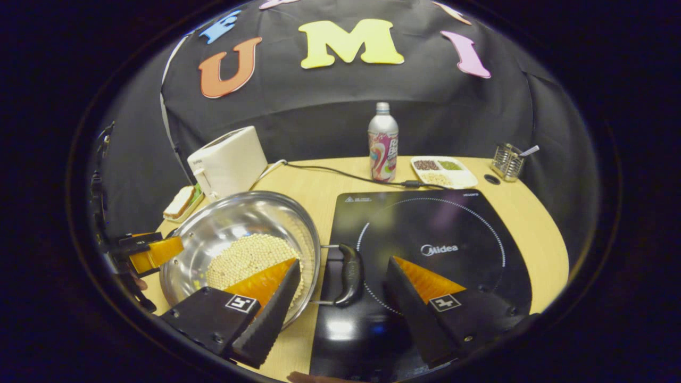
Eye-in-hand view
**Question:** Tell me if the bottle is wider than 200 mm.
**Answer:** No

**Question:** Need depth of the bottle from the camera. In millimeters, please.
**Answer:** 331

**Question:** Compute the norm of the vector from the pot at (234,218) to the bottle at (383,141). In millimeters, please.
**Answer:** 332

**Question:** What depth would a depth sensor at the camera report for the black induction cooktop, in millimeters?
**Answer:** 192

